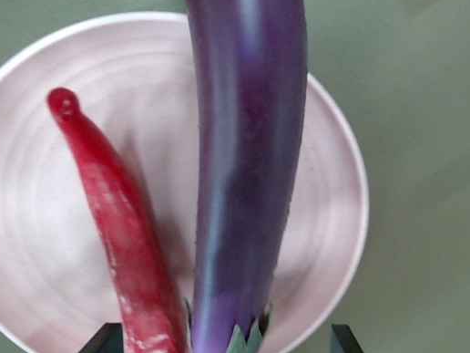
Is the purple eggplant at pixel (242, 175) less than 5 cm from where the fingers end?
no
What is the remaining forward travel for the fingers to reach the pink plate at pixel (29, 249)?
Roughly 2.1 cm.
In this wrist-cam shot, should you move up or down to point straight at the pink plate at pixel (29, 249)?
I'd say up.
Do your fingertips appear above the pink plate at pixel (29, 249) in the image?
No.
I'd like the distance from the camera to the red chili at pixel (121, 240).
About 16.5 cm.
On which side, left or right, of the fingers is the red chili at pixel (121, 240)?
The answer is left.
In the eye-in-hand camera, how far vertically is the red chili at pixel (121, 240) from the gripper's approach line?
Just 4.2 cm up.
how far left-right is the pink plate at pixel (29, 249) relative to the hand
10.5 cm to the left or so.
